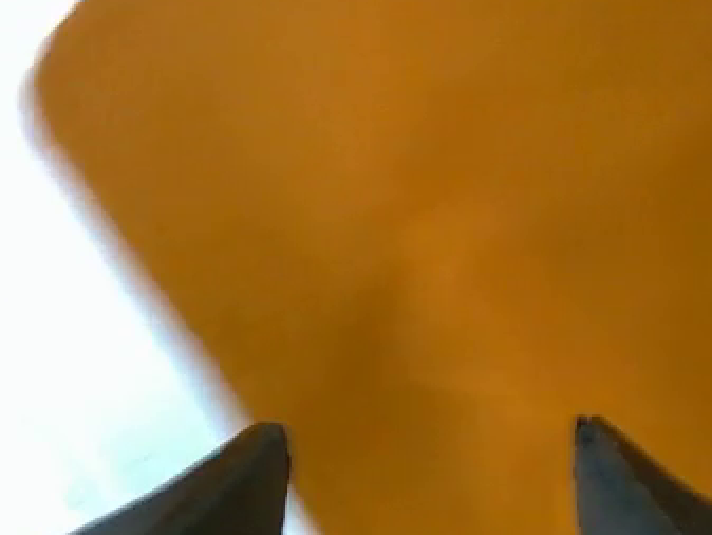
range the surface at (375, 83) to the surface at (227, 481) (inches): 6.8
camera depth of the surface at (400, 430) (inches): 10.8
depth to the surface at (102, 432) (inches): 12.4
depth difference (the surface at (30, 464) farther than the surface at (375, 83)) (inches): 2.4
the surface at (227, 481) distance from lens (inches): 4.4
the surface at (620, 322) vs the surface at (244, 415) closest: surface at (620, 322)
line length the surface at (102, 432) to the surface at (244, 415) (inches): 2.3
